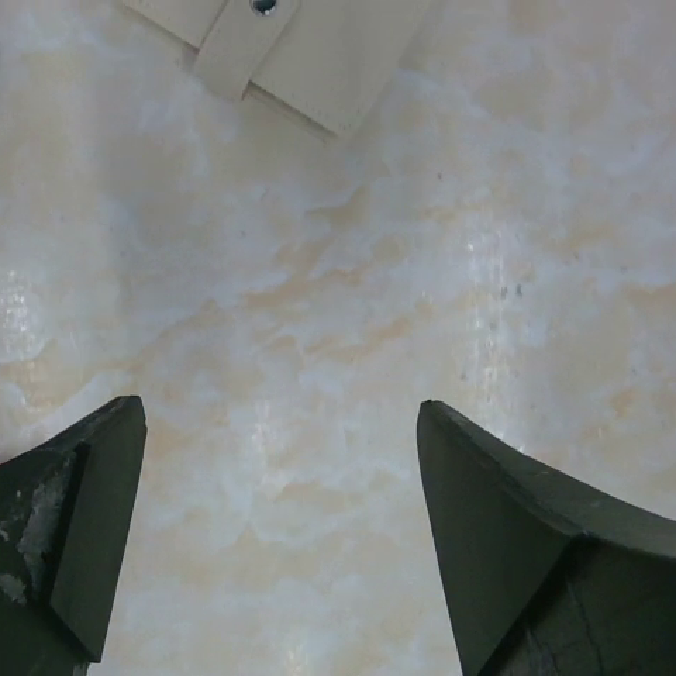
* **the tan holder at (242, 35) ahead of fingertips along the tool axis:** 147 millimeters
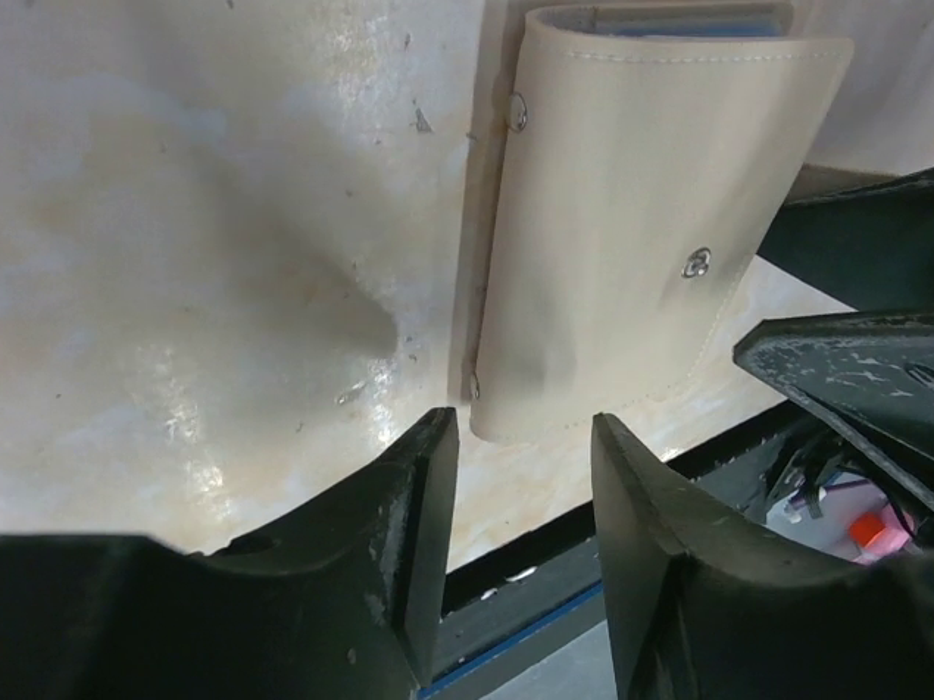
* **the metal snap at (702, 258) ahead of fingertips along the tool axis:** 35 millimeters
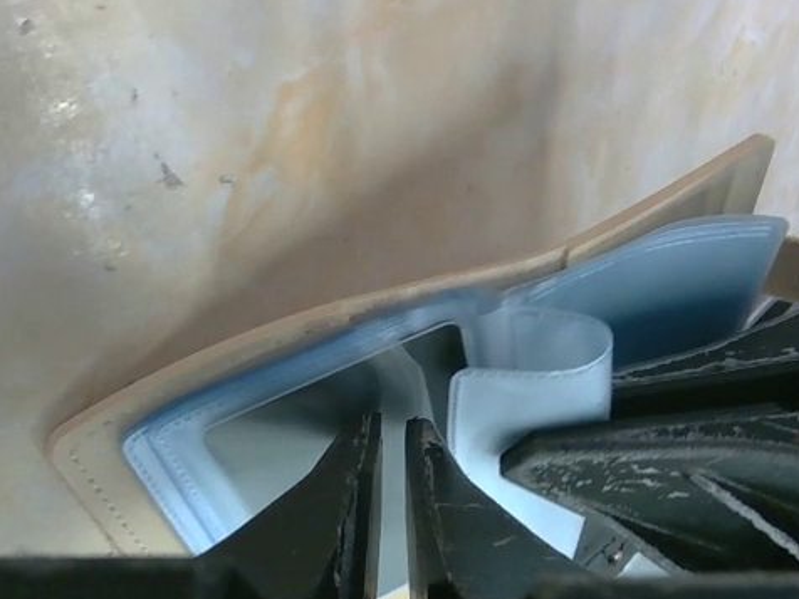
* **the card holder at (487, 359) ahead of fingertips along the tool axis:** 13 millimeters
